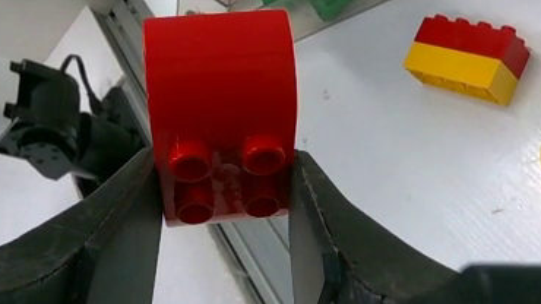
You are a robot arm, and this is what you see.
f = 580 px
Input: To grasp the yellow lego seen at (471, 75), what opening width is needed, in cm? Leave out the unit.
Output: 2.5
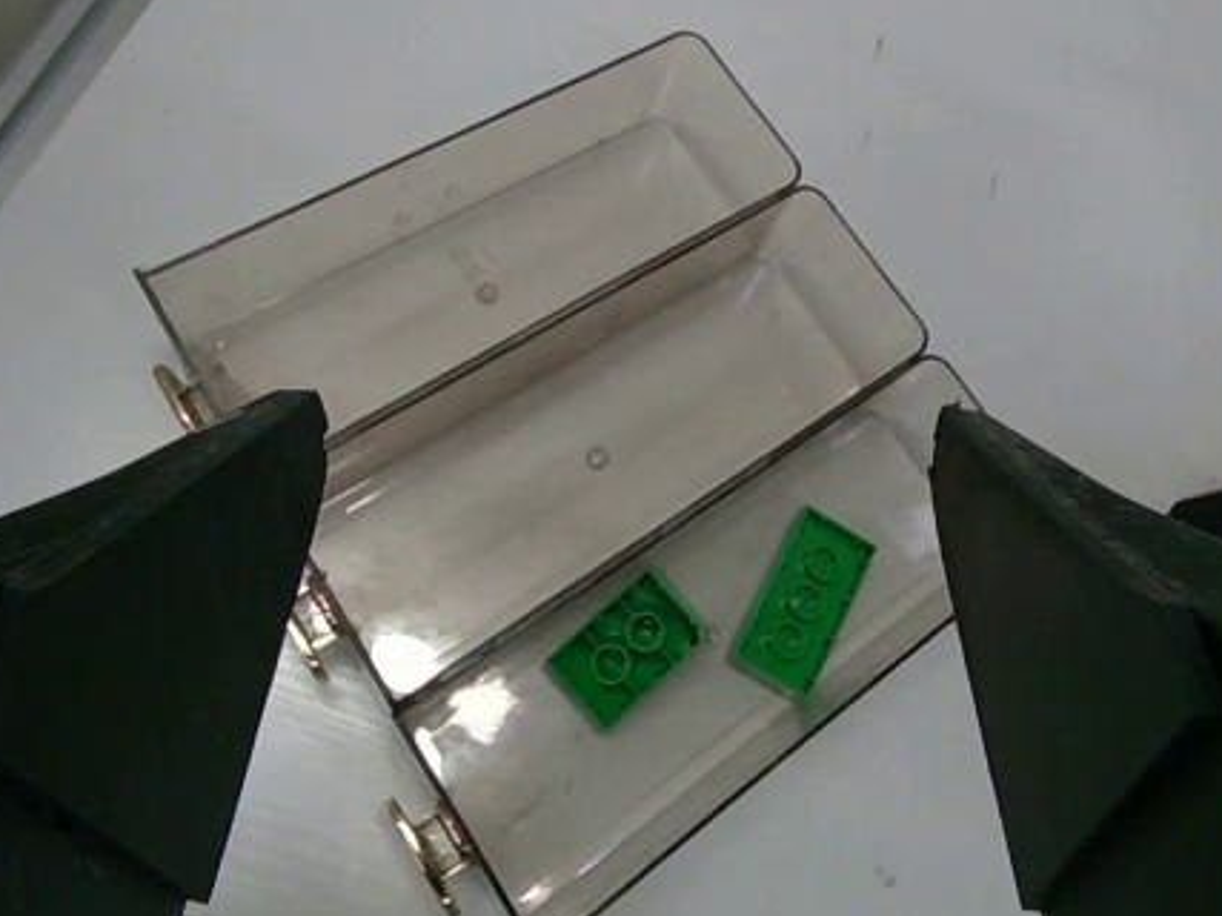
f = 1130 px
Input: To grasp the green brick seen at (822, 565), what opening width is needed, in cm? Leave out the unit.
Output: 3.3
